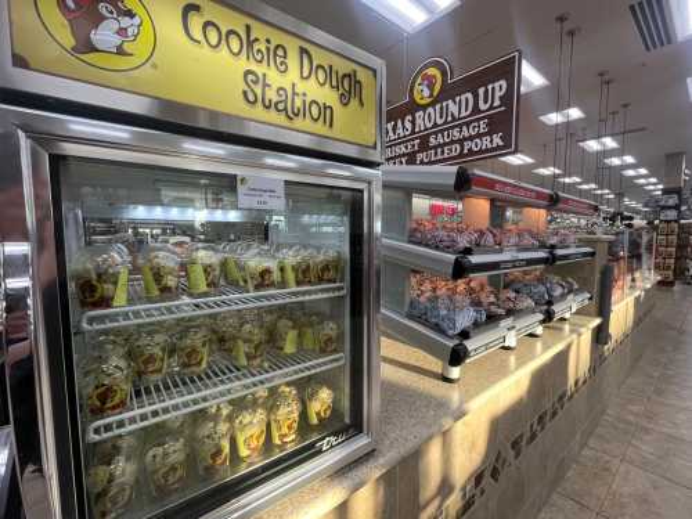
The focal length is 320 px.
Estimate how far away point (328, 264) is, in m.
1.157
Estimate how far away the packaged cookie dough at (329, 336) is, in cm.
119.0
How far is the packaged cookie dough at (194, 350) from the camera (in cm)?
102.2
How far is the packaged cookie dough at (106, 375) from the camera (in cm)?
79.0
